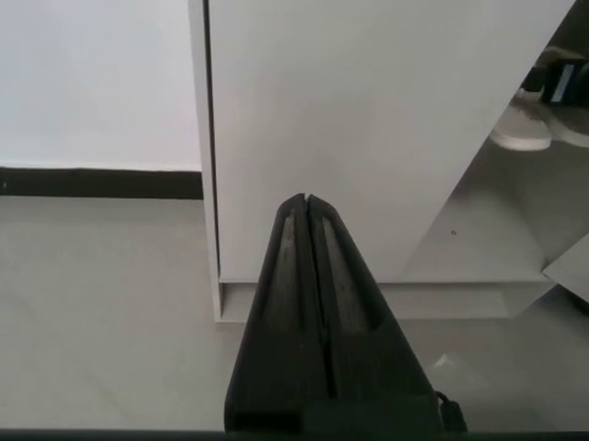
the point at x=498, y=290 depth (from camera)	0.664 metres
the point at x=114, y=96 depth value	0.559 metres
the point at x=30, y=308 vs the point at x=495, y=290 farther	the point at x=495, y=290
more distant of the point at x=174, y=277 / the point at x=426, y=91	the point at x=174, y=277
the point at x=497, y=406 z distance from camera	0.580 metres
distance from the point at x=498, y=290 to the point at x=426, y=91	0.477 metres
